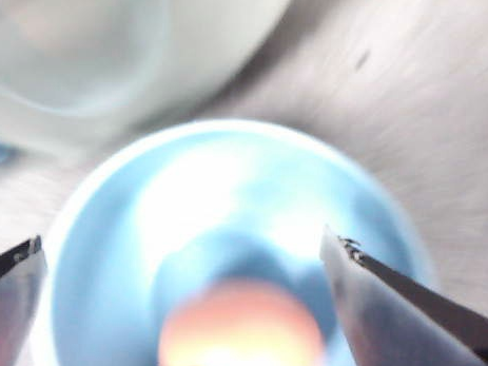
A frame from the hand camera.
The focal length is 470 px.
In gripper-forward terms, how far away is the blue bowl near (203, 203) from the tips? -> 4.9 centimetres.
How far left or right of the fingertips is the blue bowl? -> 0.7 centimetres right.
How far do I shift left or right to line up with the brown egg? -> 1.8 centimetres right.
